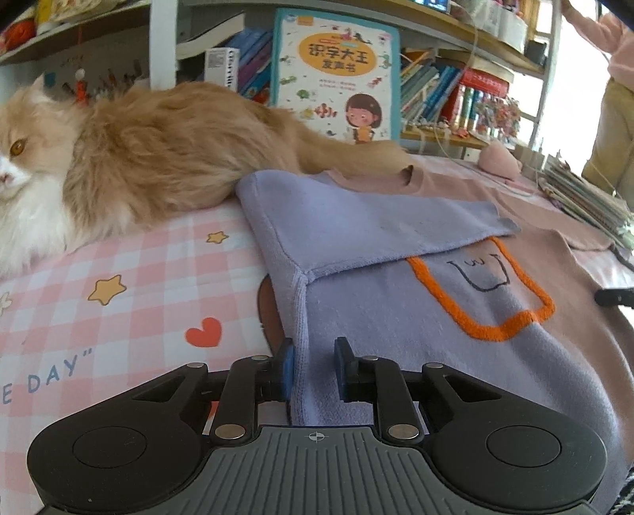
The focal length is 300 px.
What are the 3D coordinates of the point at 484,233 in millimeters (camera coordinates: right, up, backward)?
(173, 41, -273)

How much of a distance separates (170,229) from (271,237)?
4.58 inches

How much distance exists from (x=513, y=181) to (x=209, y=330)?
0.68m

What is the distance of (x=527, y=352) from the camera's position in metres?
0.16

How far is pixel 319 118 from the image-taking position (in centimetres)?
45.6

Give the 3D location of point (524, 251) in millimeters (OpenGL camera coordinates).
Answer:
(227, 24, -270)

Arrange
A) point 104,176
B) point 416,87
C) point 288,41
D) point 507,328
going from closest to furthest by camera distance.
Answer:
1. point 507,328
2. point 104,176
3. point 288,41
4. point 416,87

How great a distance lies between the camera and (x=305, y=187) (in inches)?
11.34

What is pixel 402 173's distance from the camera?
389 millimetres

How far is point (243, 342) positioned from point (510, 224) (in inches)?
12.49

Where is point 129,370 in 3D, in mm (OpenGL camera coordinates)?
(-114, -59, -145)

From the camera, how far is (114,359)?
0.488 feet

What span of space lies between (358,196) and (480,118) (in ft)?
1.98

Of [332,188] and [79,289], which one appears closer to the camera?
[79,289]

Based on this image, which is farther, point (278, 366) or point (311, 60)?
point (311, 60)

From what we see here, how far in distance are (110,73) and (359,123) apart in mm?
572

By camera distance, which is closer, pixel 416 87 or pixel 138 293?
pixel 138 293

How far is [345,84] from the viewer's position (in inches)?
17.52

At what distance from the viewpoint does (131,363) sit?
15.0cm

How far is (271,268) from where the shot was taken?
205mm

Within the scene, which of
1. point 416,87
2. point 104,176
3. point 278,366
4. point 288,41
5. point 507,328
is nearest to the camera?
point 278,366

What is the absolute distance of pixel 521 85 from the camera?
60.3cm

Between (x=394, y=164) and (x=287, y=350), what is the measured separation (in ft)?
1.15
